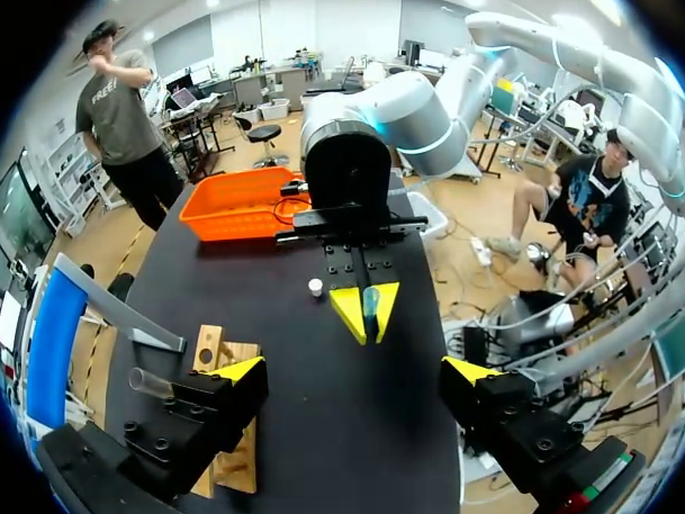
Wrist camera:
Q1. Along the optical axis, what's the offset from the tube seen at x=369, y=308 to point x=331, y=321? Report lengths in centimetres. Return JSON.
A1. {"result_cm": 22.1}

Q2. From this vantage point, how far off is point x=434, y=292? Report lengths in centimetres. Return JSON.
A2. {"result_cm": 41.1}

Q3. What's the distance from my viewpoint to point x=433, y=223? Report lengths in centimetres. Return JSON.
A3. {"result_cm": 131.5}

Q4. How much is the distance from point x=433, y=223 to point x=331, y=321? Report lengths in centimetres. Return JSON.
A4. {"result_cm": 112.4}

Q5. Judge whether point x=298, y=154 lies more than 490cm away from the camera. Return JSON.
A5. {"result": false}

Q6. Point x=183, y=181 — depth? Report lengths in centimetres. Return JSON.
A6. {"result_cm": 204.0}

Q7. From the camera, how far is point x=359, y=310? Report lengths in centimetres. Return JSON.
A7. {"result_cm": 15.9}

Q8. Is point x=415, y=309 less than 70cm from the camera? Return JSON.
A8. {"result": true}

